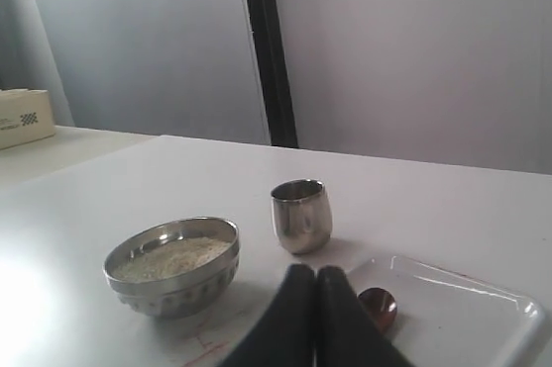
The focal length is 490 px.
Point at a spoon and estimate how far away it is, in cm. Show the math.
Location: (378, 300)
Opposite edges: (370, 289), (392, 322)
Span in pixels = sqrt((392 - 370)^2 + (322 - 289)^2) = 40 px
True span ≈ 3.8 cm
Depth = focal length * true span / span in pixels = 490 * 3.8 / 40 = 46.5 cm
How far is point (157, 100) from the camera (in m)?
1.908
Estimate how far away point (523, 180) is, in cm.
73.6
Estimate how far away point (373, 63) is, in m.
1.269
